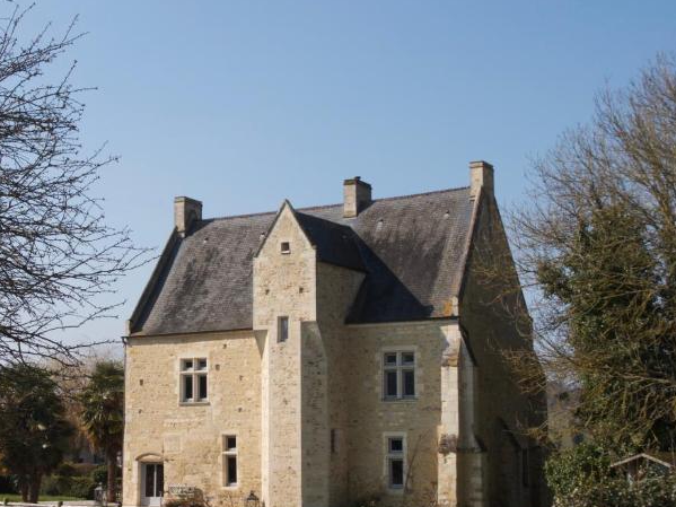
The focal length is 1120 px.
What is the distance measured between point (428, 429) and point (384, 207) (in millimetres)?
7331

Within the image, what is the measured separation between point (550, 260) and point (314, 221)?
8.48 meters

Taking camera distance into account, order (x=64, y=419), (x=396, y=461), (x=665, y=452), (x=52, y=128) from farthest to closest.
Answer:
1. (x=64, y=419)
2. (x=396, y=461)
3. (x=665, y=452)
4. (x=52, y=128)

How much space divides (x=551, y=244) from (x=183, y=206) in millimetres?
15120

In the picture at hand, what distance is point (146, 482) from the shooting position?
33291 mm

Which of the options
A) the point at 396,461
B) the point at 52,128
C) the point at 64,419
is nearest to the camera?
the point at 52,128

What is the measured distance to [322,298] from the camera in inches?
1182

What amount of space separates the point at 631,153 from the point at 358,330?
10.4 meters

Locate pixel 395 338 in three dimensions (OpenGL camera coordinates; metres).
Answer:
(1.54, -2.28, -30.34)

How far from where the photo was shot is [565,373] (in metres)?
23.7

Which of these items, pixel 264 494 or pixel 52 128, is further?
pixel 264 494

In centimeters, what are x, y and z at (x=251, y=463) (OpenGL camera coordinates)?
(-242, -584, -3111)

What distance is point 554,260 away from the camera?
24.1 meters

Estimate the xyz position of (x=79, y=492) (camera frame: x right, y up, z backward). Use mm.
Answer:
(-10372, -9612, -44488)

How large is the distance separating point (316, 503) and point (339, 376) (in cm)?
348

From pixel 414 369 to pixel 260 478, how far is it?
5259 millimetres

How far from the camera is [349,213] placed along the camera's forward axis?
34153 millimetres

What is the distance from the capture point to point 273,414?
98.1ft

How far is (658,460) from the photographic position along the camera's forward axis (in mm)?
21049

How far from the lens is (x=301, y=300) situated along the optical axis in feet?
98.1

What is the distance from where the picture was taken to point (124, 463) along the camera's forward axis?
33530 millimetres

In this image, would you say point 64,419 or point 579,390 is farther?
point 64,419

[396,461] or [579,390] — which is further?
[396,461]
